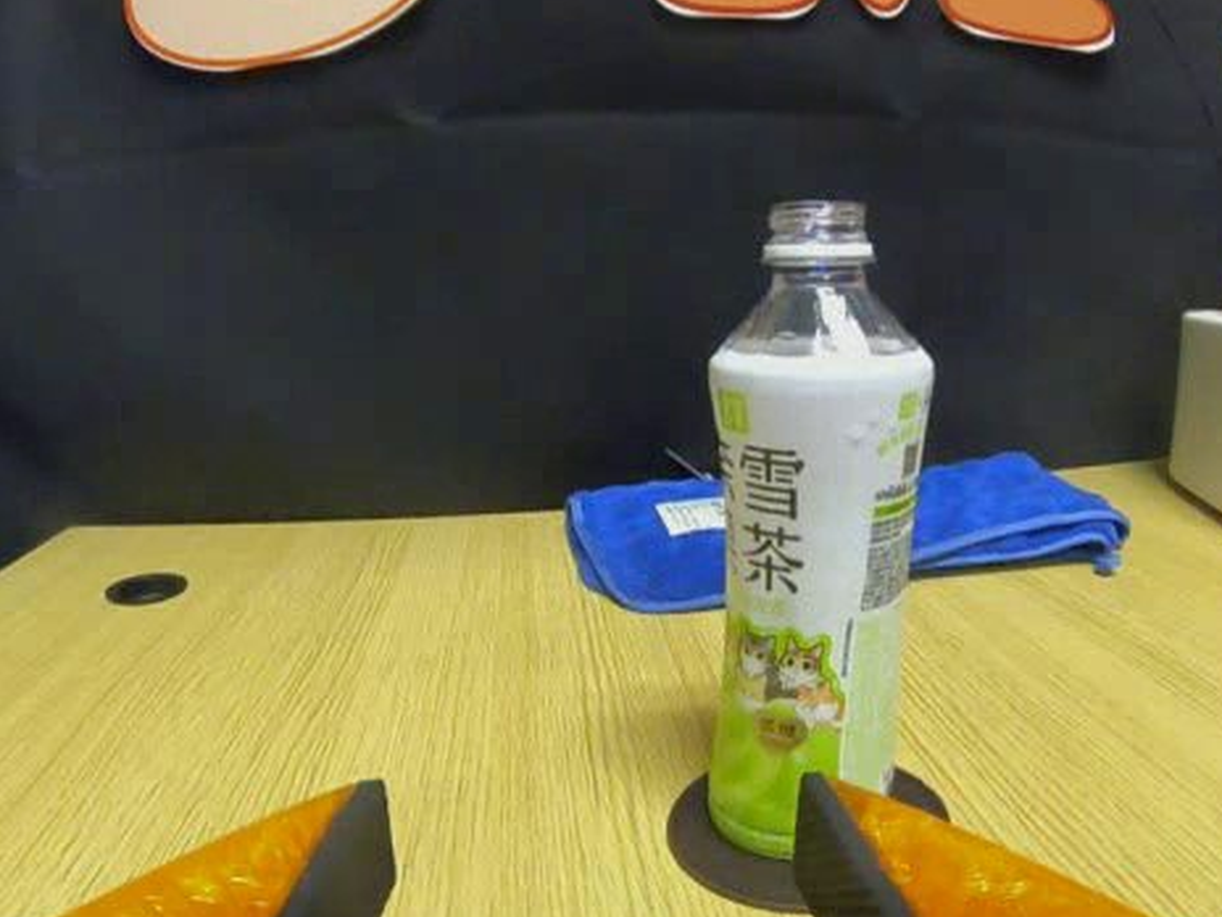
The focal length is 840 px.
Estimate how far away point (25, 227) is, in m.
0.476
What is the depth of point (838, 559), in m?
0.188
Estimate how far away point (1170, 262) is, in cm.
53.0
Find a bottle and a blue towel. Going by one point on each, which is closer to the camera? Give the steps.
Bottle: pixel (825, 372), depth ≈ 17.6 cm
Blue towel: pixel (999, 517), depth ≈ 43.2 cm
Compare the depths: 17.6 < 43.2
Answer: bottle
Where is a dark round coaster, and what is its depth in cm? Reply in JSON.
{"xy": [754, 878], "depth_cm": 20.4}
